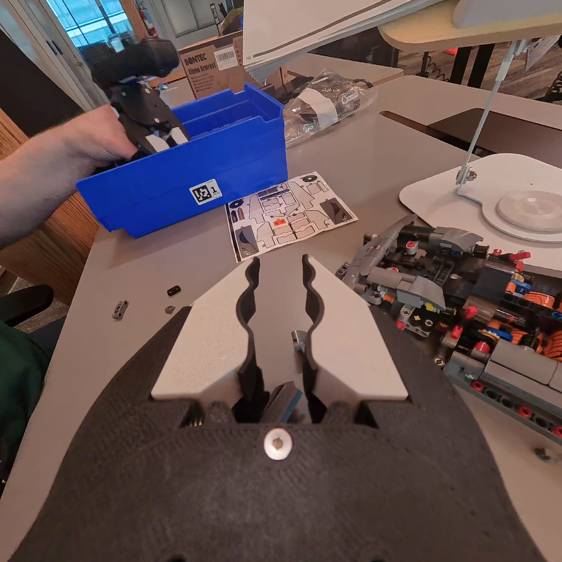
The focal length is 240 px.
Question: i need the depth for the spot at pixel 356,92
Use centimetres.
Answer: 46.0cm

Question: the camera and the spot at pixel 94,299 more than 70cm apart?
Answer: Nope

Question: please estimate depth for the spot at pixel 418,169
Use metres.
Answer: 0.333m

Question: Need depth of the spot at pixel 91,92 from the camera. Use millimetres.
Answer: 4264mm

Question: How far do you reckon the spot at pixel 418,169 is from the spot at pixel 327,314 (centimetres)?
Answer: 34.6cm

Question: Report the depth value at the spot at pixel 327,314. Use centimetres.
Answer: 9.0cm

